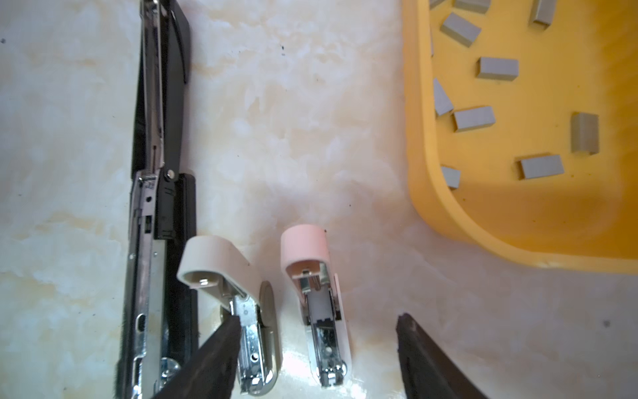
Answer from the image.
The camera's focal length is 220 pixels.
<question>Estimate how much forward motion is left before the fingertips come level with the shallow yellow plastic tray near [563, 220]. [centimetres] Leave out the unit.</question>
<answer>6.7</answer>
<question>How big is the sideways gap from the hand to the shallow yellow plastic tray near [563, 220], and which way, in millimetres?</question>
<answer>right: 171</answer>
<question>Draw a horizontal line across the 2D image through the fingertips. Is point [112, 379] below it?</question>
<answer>yes</answer>
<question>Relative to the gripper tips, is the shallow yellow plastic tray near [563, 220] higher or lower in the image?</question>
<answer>higher</answer>
